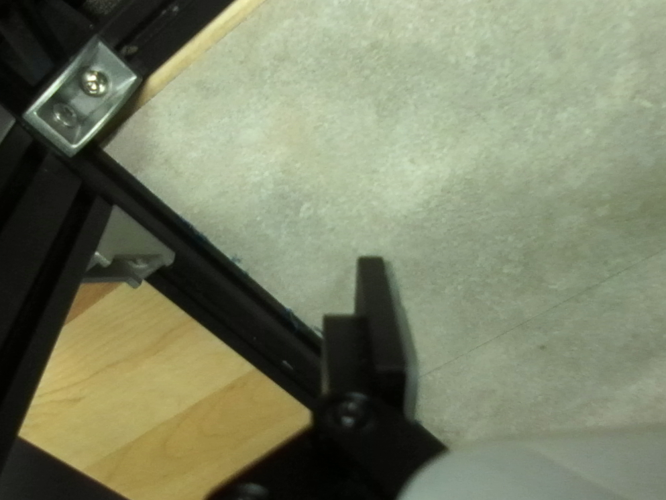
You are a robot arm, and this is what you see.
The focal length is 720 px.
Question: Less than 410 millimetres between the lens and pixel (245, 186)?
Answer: yes

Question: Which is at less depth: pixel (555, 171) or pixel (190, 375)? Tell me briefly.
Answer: That would be pixel (555, 171).

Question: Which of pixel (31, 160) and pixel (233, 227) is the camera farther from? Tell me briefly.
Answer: Pixel (233, 227) is farther.

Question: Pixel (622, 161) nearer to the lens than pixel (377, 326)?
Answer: no

